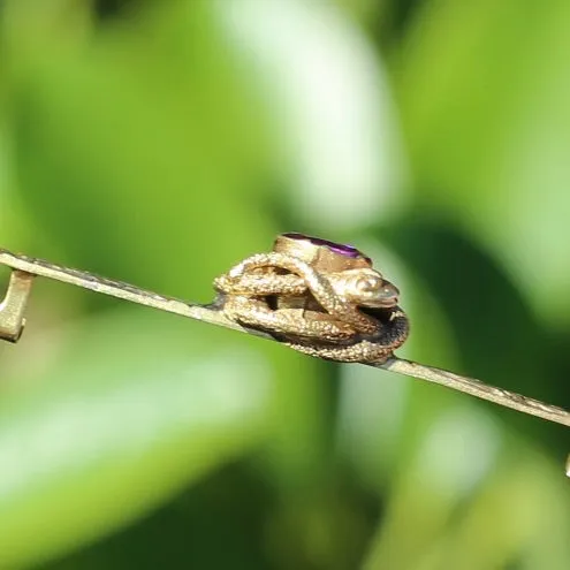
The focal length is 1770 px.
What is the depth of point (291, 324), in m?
0.116
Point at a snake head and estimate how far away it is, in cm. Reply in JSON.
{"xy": [365, 288], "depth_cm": 11.5}
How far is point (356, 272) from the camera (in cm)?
11.6
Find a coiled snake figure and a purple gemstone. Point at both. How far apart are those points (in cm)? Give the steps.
Coiled snake figure: pixel (316, 301), depth ≈ 11.6 cm
Purple gemstone: pixel (329, 244), depth ≈ 11.6 cm
Difference across the image ≈ 0.4 cm
Depth difference = 11.6 − 11.6 = 0.0 cm
Total distance = √(difference across the image² + depth difference²) = √(0.4² + 0.0²) = 0.4 cm
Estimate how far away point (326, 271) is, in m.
0.116
